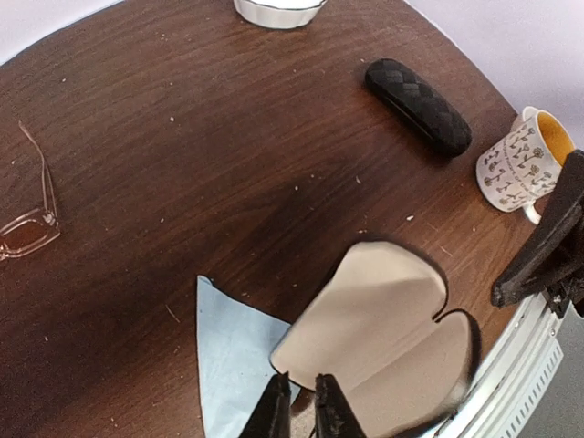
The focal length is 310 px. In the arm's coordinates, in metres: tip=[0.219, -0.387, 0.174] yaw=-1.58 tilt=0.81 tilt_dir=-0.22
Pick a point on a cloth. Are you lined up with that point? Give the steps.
Cloth: pixel (238, 337)
Spot straight below the gripper: (260, 357)
Gap right in the image ~ -0.019 m
Gap up in the image ~ 0.017 m
Image right, in the arm's axes = (cos(yaw), sin(yaw)) = (cos(-1.58), sin(-1.58)) = (-0.009, -1.000)
Image up, in the arm's axes = (-sin(yaw), cos(yaw)) = (1.000, -0.009)
Move = gap right * image right + gap up * image up = -0.019 * (-0.009, -1.000) + 0.017 * (1.000, -0.009) = (0.017, 0.019) m
New position = tip + move = (0.219, -0.387) + (0.017, 0.019) = (0.236, -0.368) m
Length of the move = sqrt(0.017**2 + 0.019**2) = 0.025 m
Lined up (within 0.02 m)? 0.025 >= 0.02, so no
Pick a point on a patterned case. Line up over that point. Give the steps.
Patterned case: pixel (400, 88)
Spot straight below the gripper: (260, 357)
Gap right in the image ~ 0.145 m
Gap up in the image ~ 0.291 m
Image right, in the arm's axes = (cos(yaw), sin(yaw)) = (cos(-1.58), sin(-1.58)) = (-0.009, -1.000)
Image up, in the arm's axes = (-sin(yaw), cos(yaw)) = (1.000, -0.009)
Move = gap right * image right + gap up * image up = 0.145 * (-0.009, -1.000) + 0.291 * (1.000, -0.009) = (0.290, -0.148) m
New position = tip + move = (0.219, -0.387) + (0.290, -0.148) = (0.509, -0.535) m
Length of the move = sqrt(0.290**2 + (-0.148)**2) = 0.326 m
Lined up to begin with (within 0.02 m)? 0.326 >= 0.02, so no
